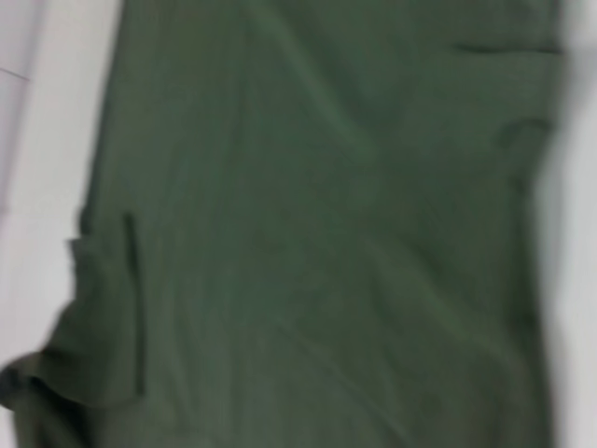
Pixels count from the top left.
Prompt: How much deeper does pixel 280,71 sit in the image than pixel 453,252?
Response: Depth difference is 14.6 cm.

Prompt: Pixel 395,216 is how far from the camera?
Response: I'd say 31.2 cm.

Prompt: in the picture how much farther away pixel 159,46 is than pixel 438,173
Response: My estimate is 29.7 cm.

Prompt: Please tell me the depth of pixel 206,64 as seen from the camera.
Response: That's 51.2 cm.

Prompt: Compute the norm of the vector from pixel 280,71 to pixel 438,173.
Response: That's roughly 17.9 cm.

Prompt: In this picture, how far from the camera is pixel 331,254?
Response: I'd estimate 34.0 cm.

